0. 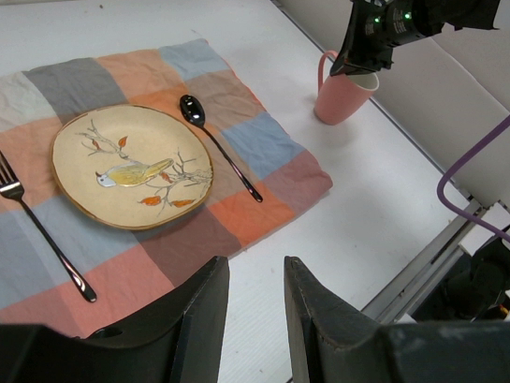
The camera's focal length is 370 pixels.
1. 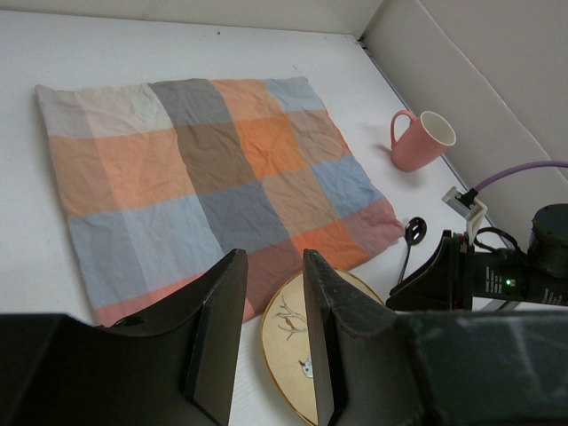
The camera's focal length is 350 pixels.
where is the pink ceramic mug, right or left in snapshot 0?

right

